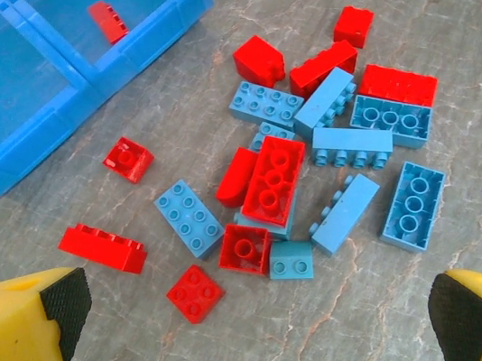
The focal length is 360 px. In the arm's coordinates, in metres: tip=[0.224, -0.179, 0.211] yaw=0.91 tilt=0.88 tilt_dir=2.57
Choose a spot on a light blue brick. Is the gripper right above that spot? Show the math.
Light blue brick: pixel (409, 224)
Spot straight below the gripper: (291, 304)
Offset right in the picture ≈ 0.095 m
Offset up in the picture ≈ 0.056 m
Picture right, in the arm's axes = (cos(yaw), sin(yaw)) = (cos(0.91), sin(0.91)) = (0.614, 0.790)
Picture up, in the arm's axes = (-sin(yaw), cos(yaw)) = (-0.790, 0.614)
Move = offset right × picture right + offset up × picture up = 0.095 × (0.614, 0.790) + 0.056 × (-0.790, 0.614) = (0.014, 0.109) m
New position = tip + move = (0.224, -0.179) + (0.014, 0.109) = (0.238, -0.070) m
Length of the move = √(0.014² + 0.109²) = 0.110 m
Lined up (within 0.02 m)? 0.110 ≥ 0.02, so no
